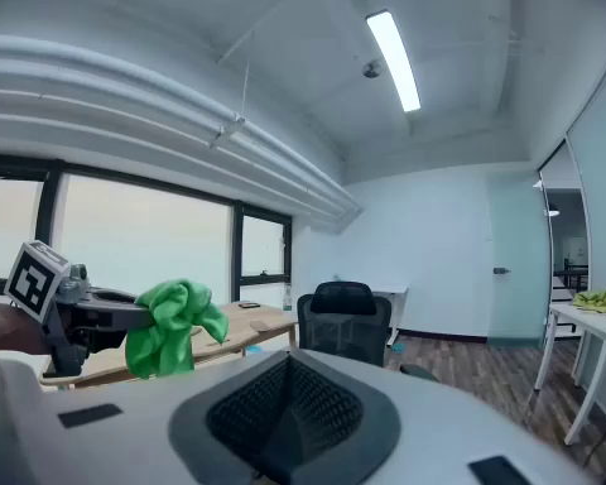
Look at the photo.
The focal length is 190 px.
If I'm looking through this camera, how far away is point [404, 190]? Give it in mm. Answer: 2736
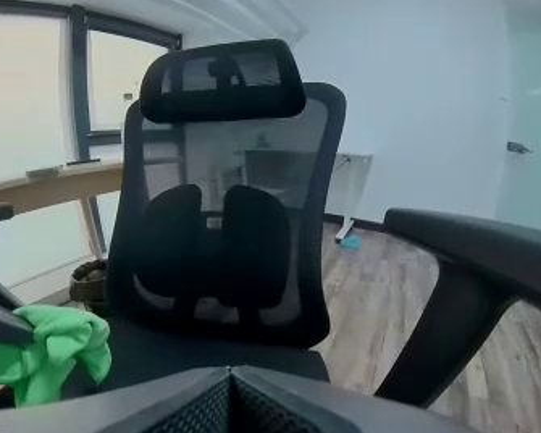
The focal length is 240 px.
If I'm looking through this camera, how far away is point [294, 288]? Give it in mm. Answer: 456
